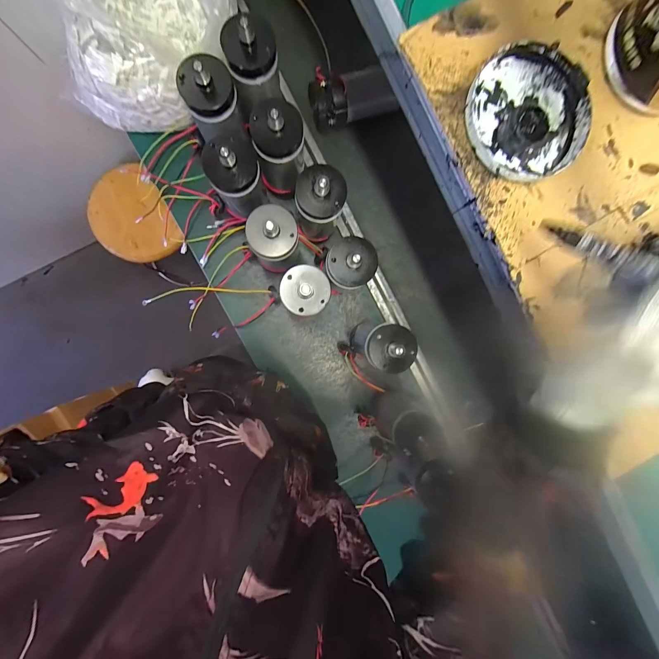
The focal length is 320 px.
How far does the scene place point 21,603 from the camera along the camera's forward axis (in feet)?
0.49

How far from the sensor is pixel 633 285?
0.698 feet

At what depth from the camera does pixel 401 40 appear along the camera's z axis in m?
0.30

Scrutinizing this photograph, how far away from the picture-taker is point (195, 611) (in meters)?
0.18

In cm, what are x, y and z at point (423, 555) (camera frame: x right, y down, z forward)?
(9.3, 22.2, 31.5)

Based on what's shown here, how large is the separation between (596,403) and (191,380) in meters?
0.47

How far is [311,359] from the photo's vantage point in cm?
72.4

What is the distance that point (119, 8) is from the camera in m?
0.56

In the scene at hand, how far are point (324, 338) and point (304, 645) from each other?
0.55m

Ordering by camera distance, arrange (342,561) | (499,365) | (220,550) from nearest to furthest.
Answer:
(220,550) < (342,561) < (499,365)

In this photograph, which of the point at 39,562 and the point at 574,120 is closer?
the point at 39,562

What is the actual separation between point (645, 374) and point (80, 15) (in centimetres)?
87.2

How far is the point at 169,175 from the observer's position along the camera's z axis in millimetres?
653

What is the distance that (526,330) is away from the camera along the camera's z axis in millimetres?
343

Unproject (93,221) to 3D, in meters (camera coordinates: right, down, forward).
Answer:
(-0.695, -0.320, 0.943)

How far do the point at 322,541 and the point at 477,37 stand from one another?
488mm

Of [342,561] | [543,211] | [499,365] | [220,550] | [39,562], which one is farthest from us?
[499,365]

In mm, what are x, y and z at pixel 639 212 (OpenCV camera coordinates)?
(330, -125, 340)

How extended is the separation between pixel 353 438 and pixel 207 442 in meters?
0.52

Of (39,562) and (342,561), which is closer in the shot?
(39,562)

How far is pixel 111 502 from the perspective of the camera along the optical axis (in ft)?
0.68

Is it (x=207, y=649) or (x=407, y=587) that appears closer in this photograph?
(x=207, y=649)

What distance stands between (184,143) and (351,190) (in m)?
0.36
